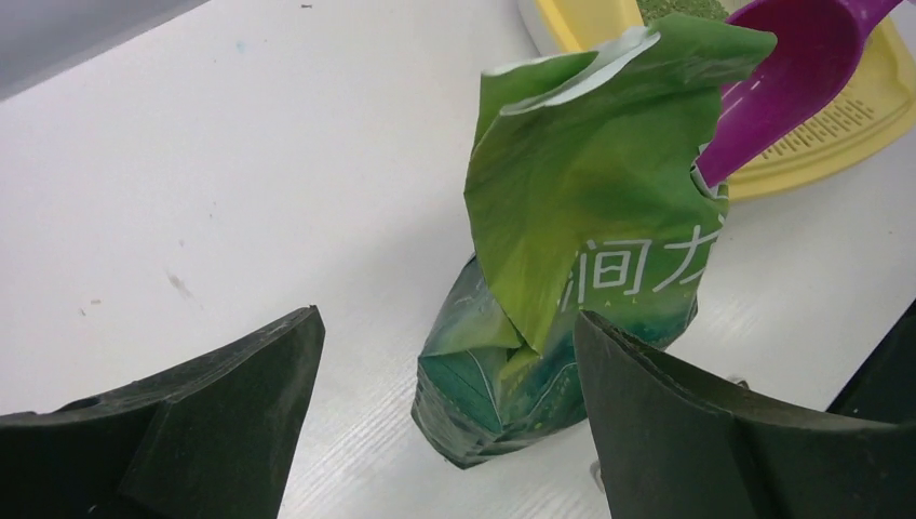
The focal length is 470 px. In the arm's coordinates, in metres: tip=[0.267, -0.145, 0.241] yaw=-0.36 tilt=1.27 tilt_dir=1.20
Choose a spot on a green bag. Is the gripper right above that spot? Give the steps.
Green bag: at (596, 213)
Spot straight below the gripper: (447, 365)
Offset right in the picture ≈ 0.059 m
Offset up in the picture ≈ 0.051 m
Picture right, in the arm's axes = (cos(yaw), sin(yaw)) = (cos(-0.36), sin(-0.36)) = (0.936, -0.352)
Picture up, in the arm's axes = (-sin(yaw), cos(yaw)) = (0.352, 0.936)
Move = offset right · picture right + offset up · picture up = 0.059 · (0.936, -0.352) + 0.051 · (0.352, 0.936) = (0.073, 0.027) m
Goal = tip + move = (0.267, -0.145) + (0.073, 0.027) = (0.340, -0.118) m
Distance to move = √(0.073² + 0.027²) = 0.078 m
Lined up (within 0.02 m)? 0.078 ≥ 0.02, so no
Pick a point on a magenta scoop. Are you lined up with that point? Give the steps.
Magenta scoop: at (822, 27)
Spot straight below the gripper: (447, 365)
Offset right in the picture ≈ 0.151 m
Offset up in the picture ≈ 0.124 m
Picture right, in the arm's axes = (cos(yaw), sin(yaw)) = (cos(-0.36), sin(-0.36)) = (0.936, -0.352)
Picture up, in the arm's axes = (-sin(yaw), cos(yaw)) = (0.352, 0.936)
Move = offset right · picture right + offset up · picture up = 0.151 · (0.936, -0.352) + 0.124 · (0.352, 0.936) = (0.185, 0.063) m
Goal = tip + move = (0.267, -0.145) + (0.185, 0.063) = (0.452, -0.082) m
Distance to move = √(0.185² + 0.063²) = 0.195 m
Lined up (within 0.02 m)? 0.195 ≥ 0.02, so no
